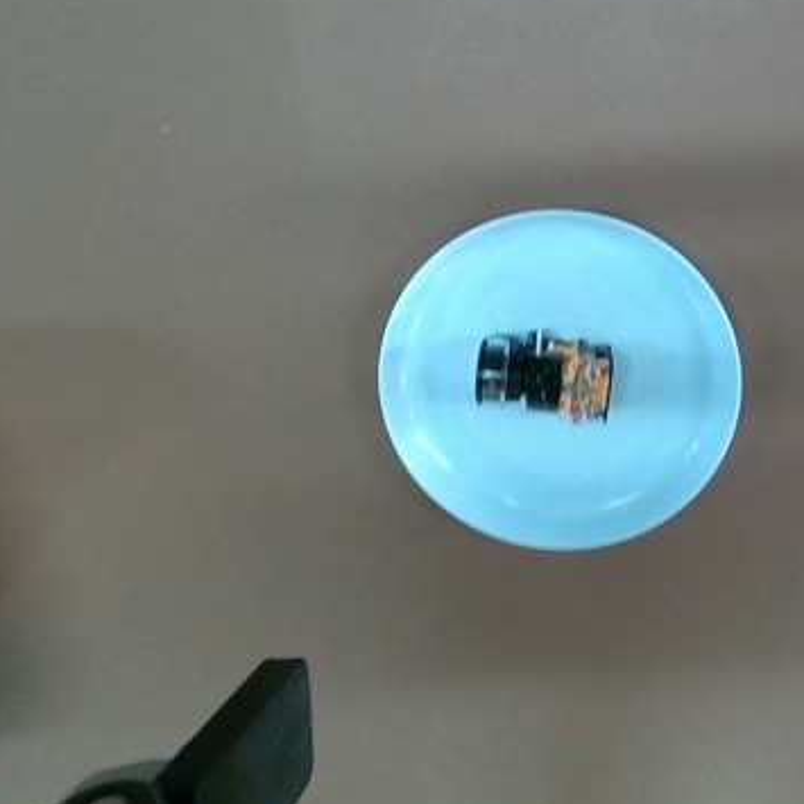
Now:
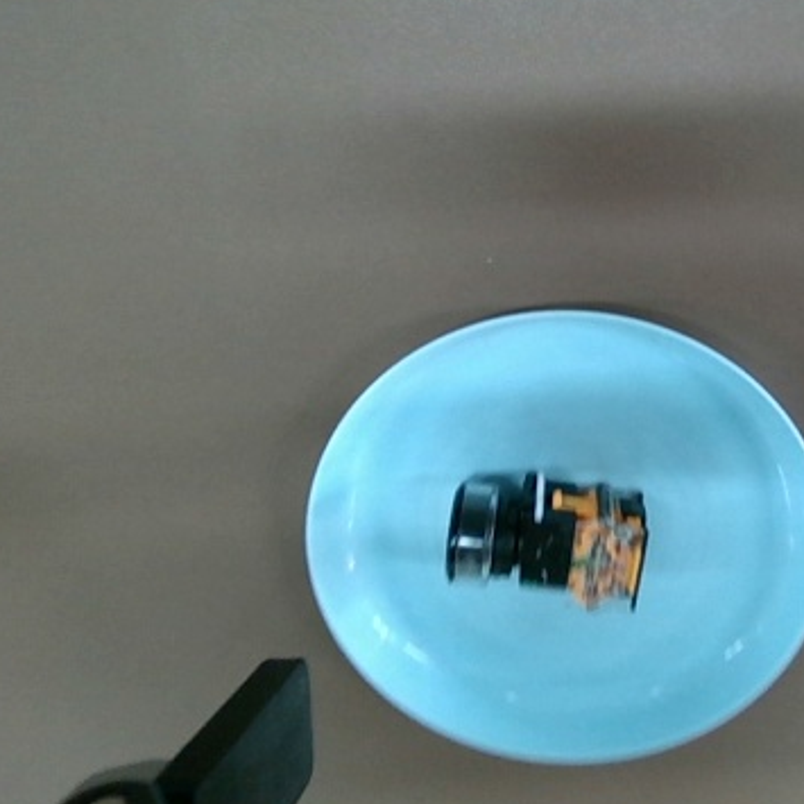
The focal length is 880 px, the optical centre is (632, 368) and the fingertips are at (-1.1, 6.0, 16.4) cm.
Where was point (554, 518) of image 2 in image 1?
[548, 356]
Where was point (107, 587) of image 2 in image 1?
[235, 428]
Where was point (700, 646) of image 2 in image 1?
[645, 466]
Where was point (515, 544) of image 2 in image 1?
[522, 376]
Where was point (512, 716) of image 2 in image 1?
[512, 514]
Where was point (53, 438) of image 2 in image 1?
[199, 319]
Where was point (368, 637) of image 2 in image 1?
[418, 453]
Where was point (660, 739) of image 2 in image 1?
[615, 535]
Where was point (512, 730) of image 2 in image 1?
[511, 524]
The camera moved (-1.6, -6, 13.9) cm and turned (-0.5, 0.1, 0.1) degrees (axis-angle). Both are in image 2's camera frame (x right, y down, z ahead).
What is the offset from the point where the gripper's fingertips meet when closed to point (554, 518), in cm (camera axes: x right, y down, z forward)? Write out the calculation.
Same point in image 1: (548, 356)
Lens distortion: small
With the camera's turn undone = (548, 356) rotated by (0.5, -0.1, -0.1) degrees = (546, 348)
Disparity in y = 348 - 518 = -170 px
Pixels from centre = 348 - 368 = -20 px
Depth = (focal length * move down - pixels from centre * move ahead) / disparity = (880 * (-6) - (-20) * 13.9) / (-170) = (-5280 - (-278)) / (-170) = -5002 / (-170) = 29.4 cm
Right of the camera = (x - centre x) * depth / focal length = (554 - 632) * 29.4 / 880 = -2.6 cm
Down from the camera = (y - centre y) * depth / focal length = (518 - 368) * 29.4 / 880 = 5.0 cm
From the fingertips = (right, down, depth) - fingertips = (-2.6, 5.0, 29.4) - (-1.1, 6.0, 16.4) = (-1.5, -1.0, 13.0) cm
If I closed now, would that point be between the fingertips? no
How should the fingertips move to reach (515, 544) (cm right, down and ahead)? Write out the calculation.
Same point in image 1: (522, 376)
Lens distortion: small
With the camera's turn undone = (522, 376) rotated by (0.5, -0.1, -0.1) degrees = (520, 369)
Disparity in y = 369 - 544 = -175 px
Pixels from centre = 369 - 368 = 1 px
Depth = (focal length * move down - pixels from centre * move ahead) / disparity = (880 * (-6) - 1 * 13.9) / (-175) = (-5280 - 13.9) / (-175) = -5293.9 / (-175) = 30.3 cm
Right of the camera = (x - centre x) * depth / focal length = (515 - 632) * 30.3 / 880 = -4.0 cm
Down from the camera = (y - centre y) * depth / focal length = (544 - 368) * 30.3 / 880 = 6.1 cm
From the fingertips = (right, down, depth) - fingertips = (-4.0, 6.1, 30.3) - (-1.1, 6.0, 16.4) = (-2.9, 0.1, 13.9) cm
If I closed now, would that point be between the fingertips? no
